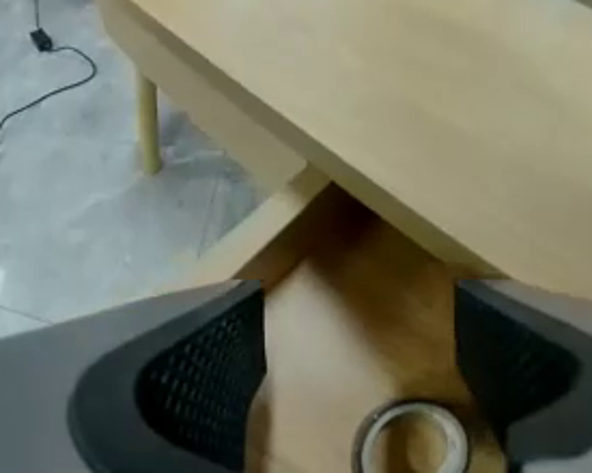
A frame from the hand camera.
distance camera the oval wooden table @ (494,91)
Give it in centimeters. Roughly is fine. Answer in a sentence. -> Relative to the camera, the oval wooden table @ (494,91) sits at a depth of 14 centimeters.
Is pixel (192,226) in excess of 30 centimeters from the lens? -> yes
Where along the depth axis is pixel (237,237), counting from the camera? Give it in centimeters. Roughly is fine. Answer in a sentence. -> The estimated depth of pixel (237,237) from the camera is 14 centimeters.
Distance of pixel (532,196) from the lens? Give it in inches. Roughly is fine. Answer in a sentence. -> The camera sees pixel (532,196) at a depth of 4 inches.
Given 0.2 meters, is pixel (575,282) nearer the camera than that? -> yes
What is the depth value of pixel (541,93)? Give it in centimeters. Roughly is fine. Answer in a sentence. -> Pixel (541,93) appears at a camera distance of 15 centimeters.
